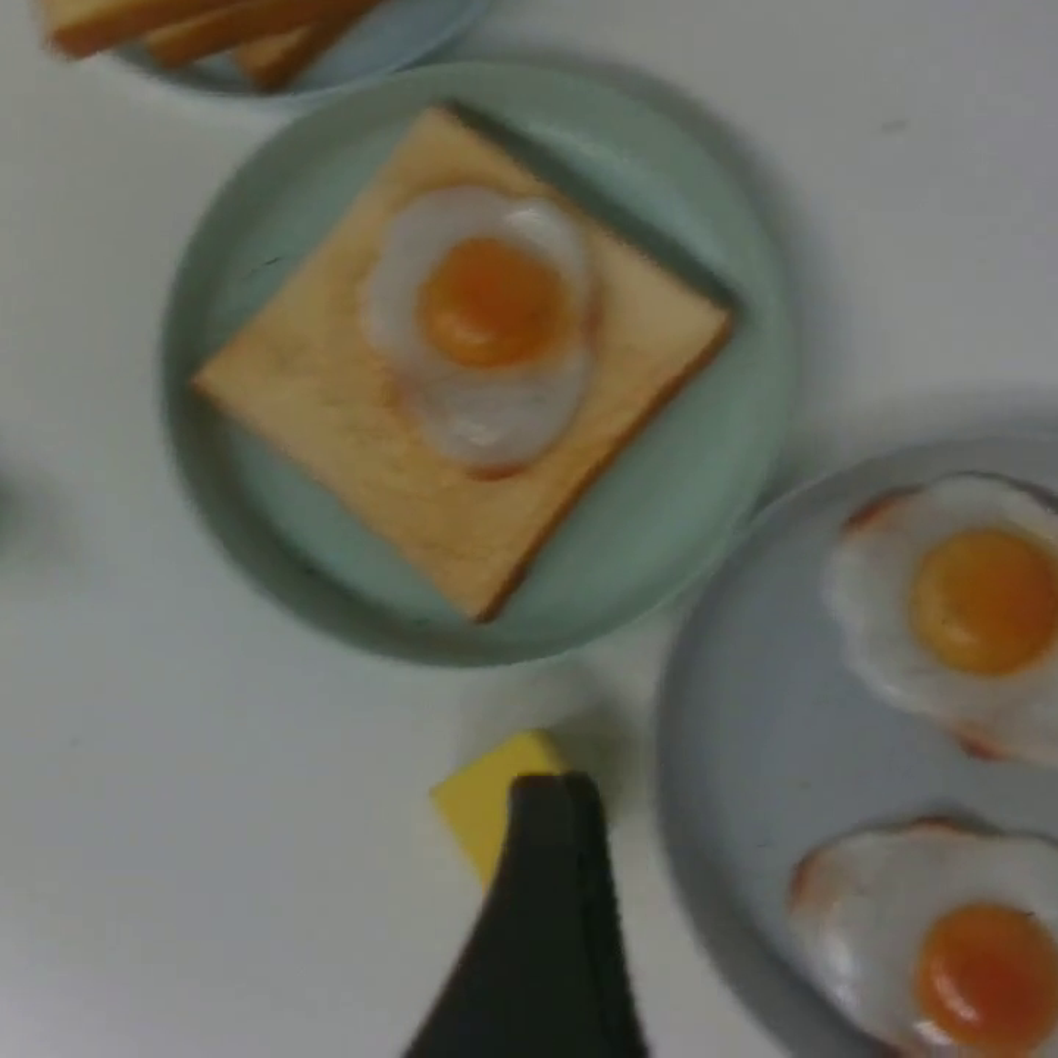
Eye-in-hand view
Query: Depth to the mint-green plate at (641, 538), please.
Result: 391 millimetres from the camera.
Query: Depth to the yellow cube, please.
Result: 357 millimetres from the camera.
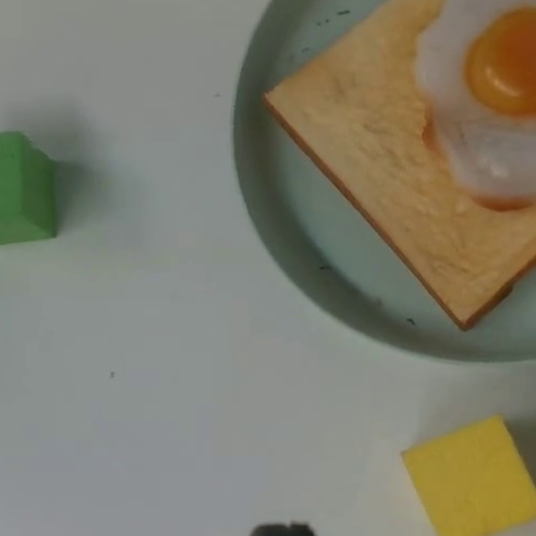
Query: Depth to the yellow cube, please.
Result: 323 millimetres from the camera.
